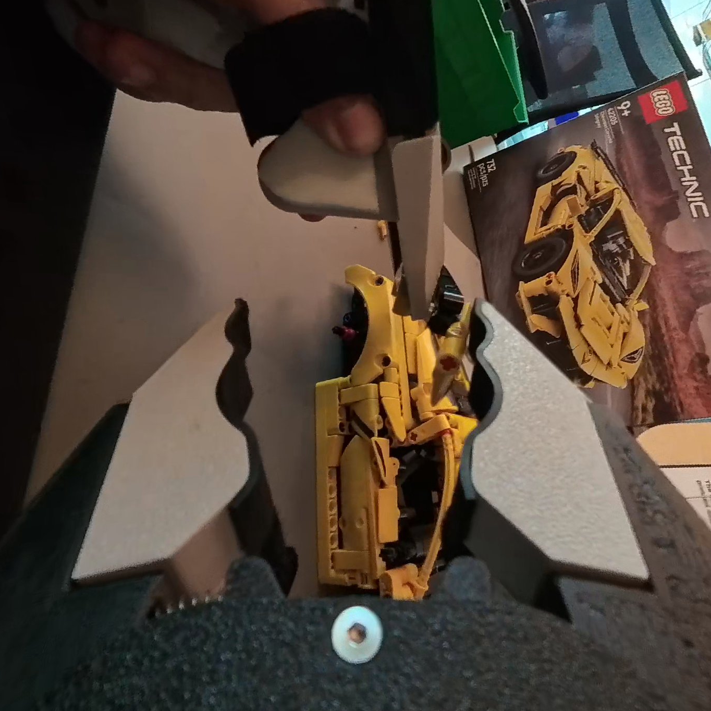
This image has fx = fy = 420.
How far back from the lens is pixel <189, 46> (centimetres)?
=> 13.1 cm
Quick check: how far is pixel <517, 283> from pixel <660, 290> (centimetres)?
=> 15.1 cm
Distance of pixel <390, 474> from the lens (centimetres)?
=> 21.0 cm
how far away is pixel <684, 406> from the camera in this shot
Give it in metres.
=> 0.425 m
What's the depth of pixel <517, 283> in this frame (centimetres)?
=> 53.0 cm
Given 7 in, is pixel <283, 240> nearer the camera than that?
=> no
